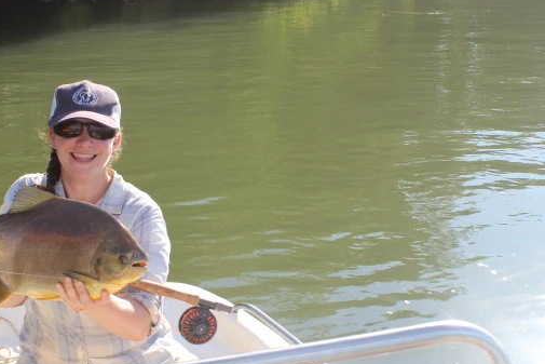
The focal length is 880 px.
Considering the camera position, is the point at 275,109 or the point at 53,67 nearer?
the point at 275,109

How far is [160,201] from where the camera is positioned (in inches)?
327

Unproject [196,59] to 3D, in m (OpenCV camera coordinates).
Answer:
(-1.36, -2.19, 15.74)

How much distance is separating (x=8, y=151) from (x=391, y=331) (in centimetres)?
844

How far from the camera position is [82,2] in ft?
81.5

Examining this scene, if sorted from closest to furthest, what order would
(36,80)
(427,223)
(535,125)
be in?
(427,223) < (535,125) < (36,80)

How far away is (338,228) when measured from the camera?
7.68 meters

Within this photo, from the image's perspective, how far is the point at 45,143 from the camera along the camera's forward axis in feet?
32.5

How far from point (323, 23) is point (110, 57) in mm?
6273

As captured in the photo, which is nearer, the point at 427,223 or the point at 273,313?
the point at 273,313

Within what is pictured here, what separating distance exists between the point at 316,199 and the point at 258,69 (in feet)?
22.5

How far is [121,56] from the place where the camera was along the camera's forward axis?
15.9 m

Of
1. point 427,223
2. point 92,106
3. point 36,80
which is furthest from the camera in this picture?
point 36,80

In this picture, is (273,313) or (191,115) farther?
(191,115)

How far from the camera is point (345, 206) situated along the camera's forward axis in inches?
321

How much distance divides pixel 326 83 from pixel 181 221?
6311 mm

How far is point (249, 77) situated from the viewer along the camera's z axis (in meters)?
14.3

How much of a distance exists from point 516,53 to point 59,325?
1423cm

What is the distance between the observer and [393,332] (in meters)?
2.20

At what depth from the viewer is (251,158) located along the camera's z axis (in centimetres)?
974

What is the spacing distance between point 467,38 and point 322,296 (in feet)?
40.9

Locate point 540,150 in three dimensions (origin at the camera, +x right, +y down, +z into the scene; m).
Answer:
(2.99, -0.35, 9.78)

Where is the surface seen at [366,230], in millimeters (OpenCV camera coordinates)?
(816, 421, 7656)
